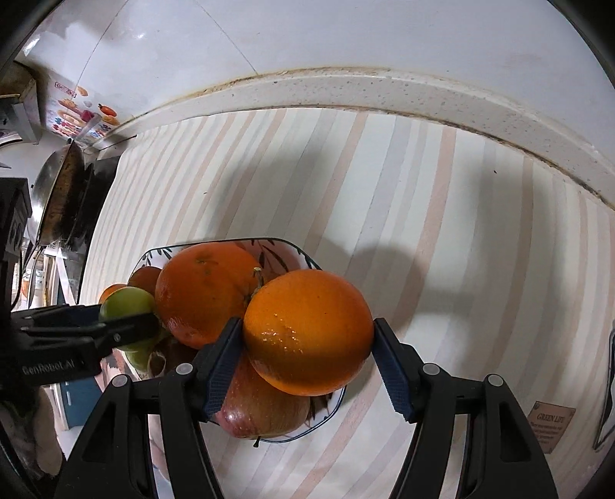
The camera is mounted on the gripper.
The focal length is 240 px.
The surface at x=261, y=203 nearer to the lens than the green apple at x=127, y=303? Yes or no? no
Between the surface at x=271, y=435 and the surface at x=149, y=304, which is further from where the shot was taken? Use a full sentence. Comparing how far the surface at x=149, y=304 and the surface at x=271, y=435 are from the camera, the farther is the surface at x=149, y=304.
What's the depth of the red apple at x=265, y=412 in this frame? Use centimetres. Use a full sentence. The scene depth at the red apple at x=265, y=412 is 10.9 centimetres.
